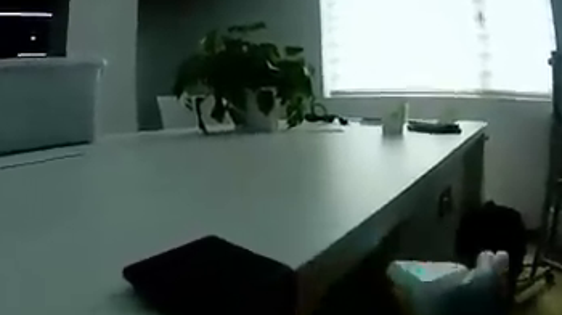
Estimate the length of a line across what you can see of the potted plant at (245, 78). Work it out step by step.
True span ≈ 40.7 cm
Opposite edges: (173, 89), (308, 69)
Span in pixels = √((308 − 173)² + (89 − 69)²) = 136 px
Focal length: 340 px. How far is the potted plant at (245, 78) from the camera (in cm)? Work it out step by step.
Distance = focal length × true span ÷ span in pixels = 340 × 40.7 ÷ 136 = 101.8 cm
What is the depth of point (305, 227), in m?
0.200
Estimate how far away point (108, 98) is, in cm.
311.8
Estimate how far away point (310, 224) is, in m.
0.205
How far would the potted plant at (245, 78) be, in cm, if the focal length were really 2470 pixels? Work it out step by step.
Distance = focal length × true span ÷ span in pixels = 2470 × 40.7 ÷ 136 = 739.2 cm
